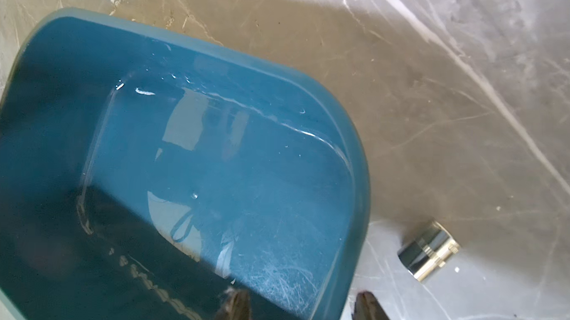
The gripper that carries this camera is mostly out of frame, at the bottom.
[request] Compute the lateral displacement of the small socket seen at (x=424, y=255) from the center of the fingertips. Report lengths in inches. Answer in a sentence.
[reply] The sideways correction needed to align the end effector with the small socket seen at (x=424, y=255) is 2.4 inches right.
[request] Depth to the small socket seen at (x=424, y=255), please. Report lengths in inches. Answer in a sentence.
[reply] The estimated depth of the small socket seen at (x=424, y=255) from the camera is 5.2 inches.
